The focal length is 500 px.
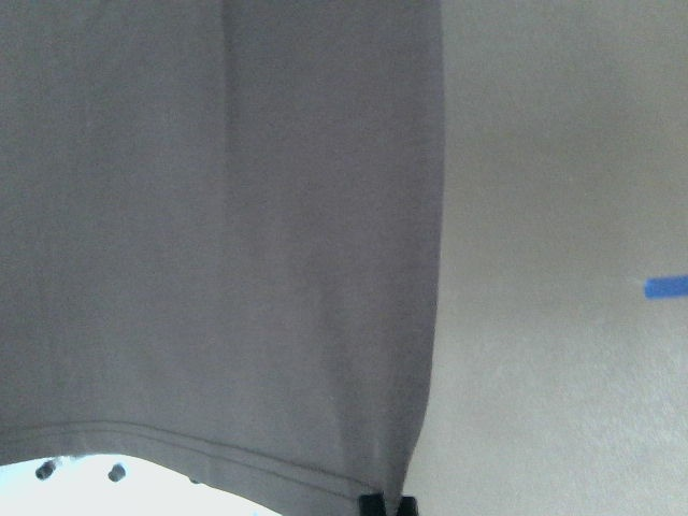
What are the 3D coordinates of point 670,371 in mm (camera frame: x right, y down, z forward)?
(153, 54, 233)

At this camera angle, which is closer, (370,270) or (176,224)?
(370,270)

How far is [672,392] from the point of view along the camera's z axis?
0.234 metres

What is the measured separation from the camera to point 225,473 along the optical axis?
254 mm

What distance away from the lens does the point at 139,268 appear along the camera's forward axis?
29.1 cm

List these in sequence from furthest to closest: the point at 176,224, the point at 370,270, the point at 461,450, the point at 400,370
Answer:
the point at 176,224
the point at 461,450
the point at 370,270
the point at 400,370

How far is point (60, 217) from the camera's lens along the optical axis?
306 millimetres

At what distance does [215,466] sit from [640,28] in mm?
288

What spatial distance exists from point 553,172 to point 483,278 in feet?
0.197

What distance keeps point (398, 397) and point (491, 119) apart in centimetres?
13.5

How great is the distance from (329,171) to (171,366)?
140mm

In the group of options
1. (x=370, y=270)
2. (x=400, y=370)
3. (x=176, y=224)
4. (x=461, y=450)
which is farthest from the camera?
(x=176, y=224)

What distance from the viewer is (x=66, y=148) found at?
298 mm

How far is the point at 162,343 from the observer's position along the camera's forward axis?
282mm

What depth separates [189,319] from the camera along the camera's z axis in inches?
10.98

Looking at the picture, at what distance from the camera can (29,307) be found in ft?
1.020

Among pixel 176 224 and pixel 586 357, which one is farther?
pixel 176 224

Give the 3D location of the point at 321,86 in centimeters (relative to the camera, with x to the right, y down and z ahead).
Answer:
(-1.2, -8.8, 25.8)

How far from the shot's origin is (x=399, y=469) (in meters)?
0.187

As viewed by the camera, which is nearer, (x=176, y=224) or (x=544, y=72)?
(x=544, y=72)

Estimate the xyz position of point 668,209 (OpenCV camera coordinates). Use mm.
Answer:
(145, -21, 222)

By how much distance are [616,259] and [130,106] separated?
0.268m

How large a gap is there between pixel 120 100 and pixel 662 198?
0.284 m
